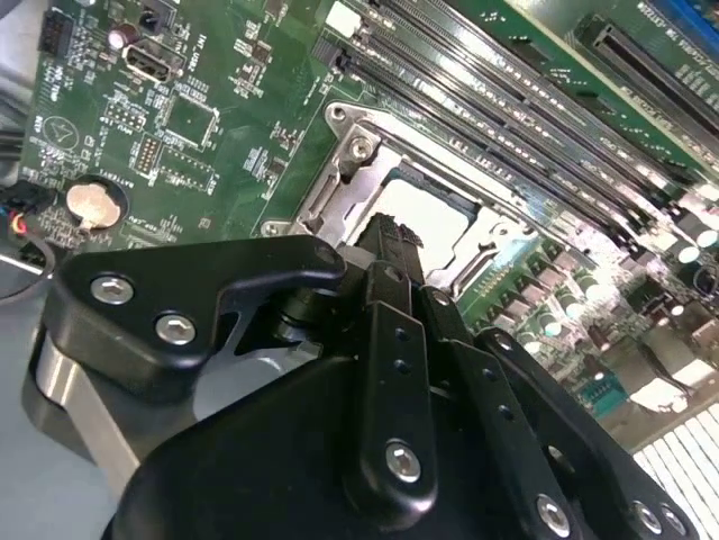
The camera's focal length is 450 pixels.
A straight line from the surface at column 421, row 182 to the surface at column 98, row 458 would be 5 inches long.
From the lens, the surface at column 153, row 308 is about 3 inches away.
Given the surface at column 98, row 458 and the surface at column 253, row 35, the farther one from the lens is the surface at column 253, row 35.
